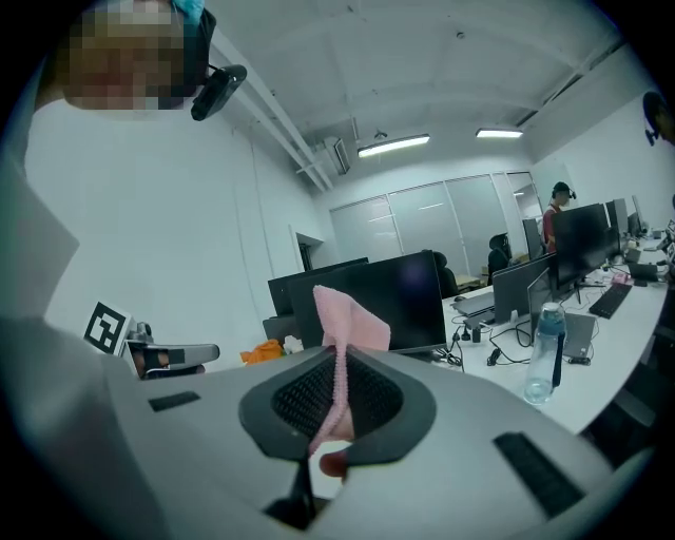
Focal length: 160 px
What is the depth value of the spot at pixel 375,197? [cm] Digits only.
286.9
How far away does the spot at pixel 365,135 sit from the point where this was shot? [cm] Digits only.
251.6
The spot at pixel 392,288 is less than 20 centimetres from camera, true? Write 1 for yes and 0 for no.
0
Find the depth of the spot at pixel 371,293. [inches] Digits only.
20.2
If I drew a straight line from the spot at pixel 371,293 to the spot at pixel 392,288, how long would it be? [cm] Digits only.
7.0
